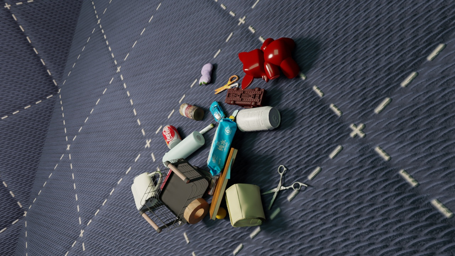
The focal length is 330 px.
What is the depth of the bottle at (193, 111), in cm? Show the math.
Edges: (179, 107), (204, 116)
Actual size parallel to the image plane ≈ 10.7 cm
Apparent size = sqrt((204 - 179)^2 + (116 - 107)^2) = 27 px
Depth = focal length * actual size / apparent size = 330 * 10.7 / 27 = 130.8 cm
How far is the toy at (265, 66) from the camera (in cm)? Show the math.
Edges: (238, 58), (295, 46)
Actual size parallel to the image plane ≈ 19.5 cm
Apparent size = sqrt((295 - 238)^2 + (58 - 46)^2) = 58 px
Depth = focal length * actual size / apparent size = 330 * 19.5 / 58 = 110.9 cm
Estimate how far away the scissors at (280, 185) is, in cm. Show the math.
Edges: (267, 209), (308, 185)
Actual size parallel to the image plane ≈ 14.2 cm
Apparent size = sqrt((308 - 267)^2 + (209 - 185)^2) = 48 px
Depth = focal length * actual size / apparent size = 330 * 14.2 / 48 = 97.6 cm
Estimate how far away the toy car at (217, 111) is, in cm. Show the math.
Edges: (212, 103), (222, 120)
Actual size parallel to the image plane ≈ 7.7 cm
Apparent size = sqrt((222 - 212)^2 + (120 - 103)^2) = 20 px
Depth = focal length * actual size / apparent size = 330 * 7.7 / 20 = 127.0 cm
